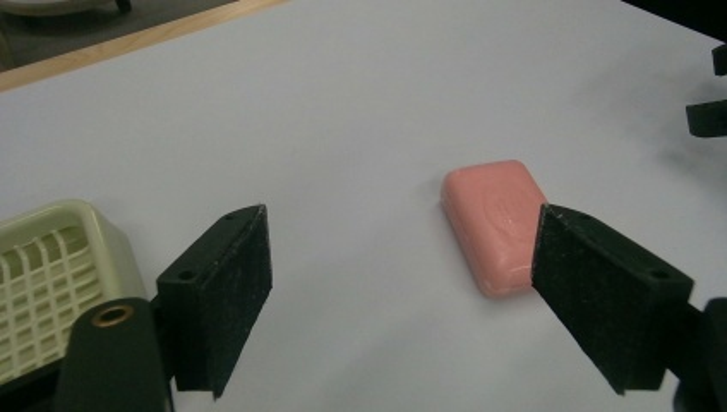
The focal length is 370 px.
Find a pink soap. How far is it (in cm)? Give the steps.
Location: (492, 198)
Opposite edges: (478, 165), (530, 284)
Apparent span = sqrt((530 - 478)^2 + (284 - 165)^2) = 130 px
Actual span ≈ 7.4 cm
Depth = focal length * actual span / apparent span = 370 * 7.4 / 130 = 21.1 cm
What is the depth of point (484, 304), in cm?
20.2
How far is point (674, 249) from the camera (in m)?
0.224
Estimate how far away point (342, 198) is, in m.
0.243
